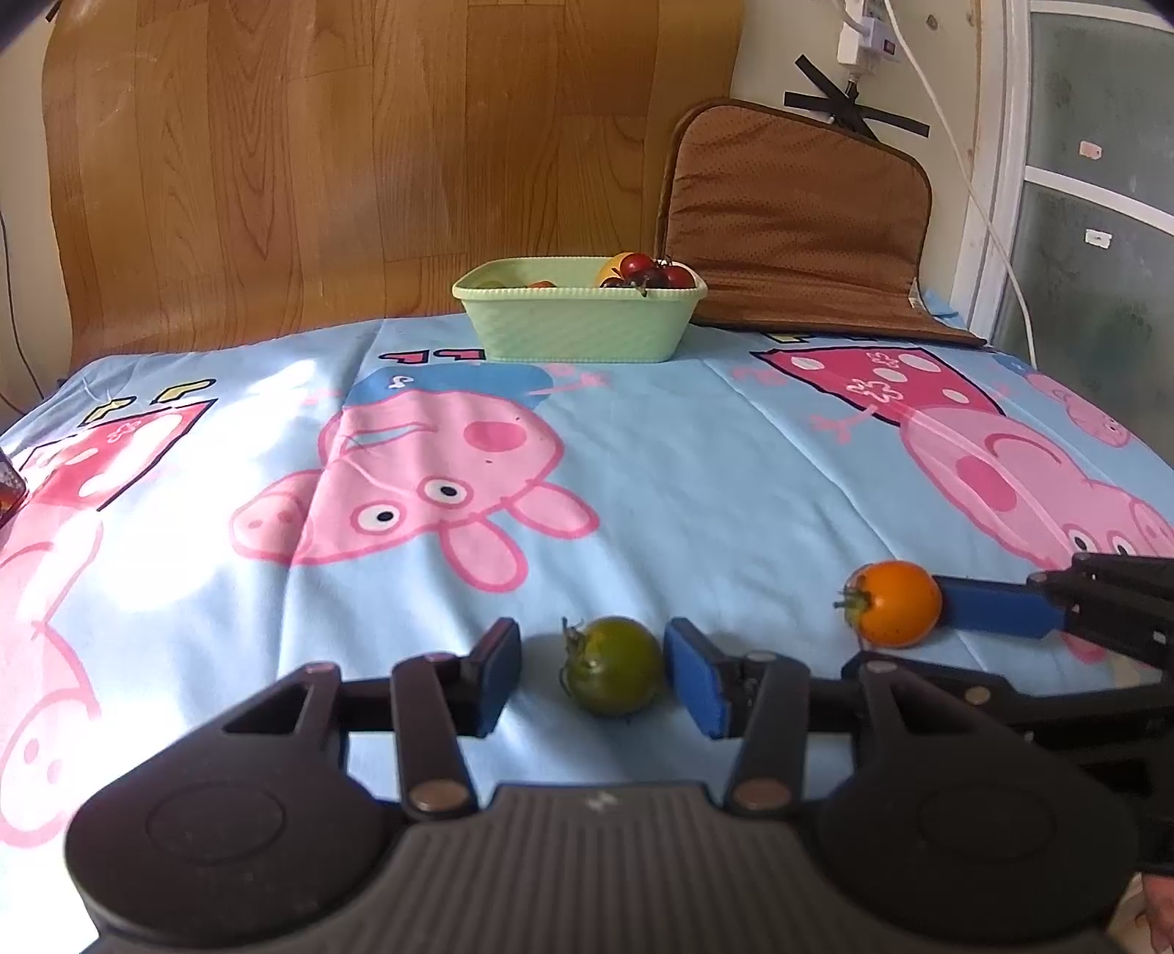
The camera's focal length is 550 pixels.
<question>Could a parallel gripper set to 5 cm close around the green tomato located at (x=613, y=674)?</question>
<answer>yep</answer>
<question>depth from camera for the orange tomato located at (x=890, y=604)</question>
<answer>Approximately 15.8 cm.</answer>
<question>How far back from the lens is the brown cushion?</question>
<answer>Maybe 52.7 cm.</answer>
